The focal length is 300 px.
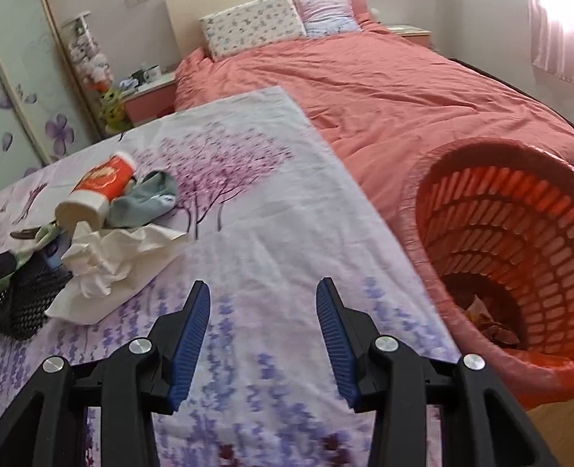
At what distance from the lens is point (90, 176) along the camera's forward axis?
0.224 m

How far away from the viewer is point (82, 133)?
1.773 m

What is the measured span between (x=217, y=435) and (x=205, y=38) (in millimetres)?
2144

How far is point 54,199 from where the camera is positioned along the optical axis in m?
0.324

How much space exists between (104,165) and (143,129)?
21.6 cm

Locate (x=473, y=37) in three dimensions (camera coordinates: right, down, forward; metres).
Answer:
(1.798, -1.755, 1.978)

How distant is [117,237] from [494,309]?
0.489 meters

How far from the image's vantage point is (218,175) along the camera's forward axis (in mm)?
287

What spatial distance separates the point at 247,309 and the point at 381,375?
0.389 ft

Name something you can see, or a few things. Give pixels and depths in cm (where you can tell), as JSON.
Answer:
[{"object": "cup", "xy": [99, 191], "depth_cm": 21.3}, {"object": "coral cover", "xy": [413, 98], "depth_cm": 92.0}, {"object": "red slatted waste basket", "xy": [535, 261]}]

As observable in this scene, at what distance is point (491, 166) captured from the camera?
290mm

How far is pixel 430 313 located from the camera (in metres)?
0.157

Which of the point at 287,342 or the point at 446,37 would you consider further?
the point at 446,37

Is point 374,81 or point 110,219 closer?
point 110,219

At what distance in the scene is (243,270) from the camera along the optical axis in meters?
0.201

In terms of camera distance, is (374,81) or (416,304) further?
(374,81)

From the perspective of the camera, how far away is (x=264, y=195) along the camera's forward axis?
0.252m

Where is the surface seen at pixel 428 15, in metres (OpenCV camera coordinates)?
(1.373, -1.968, 2.044)
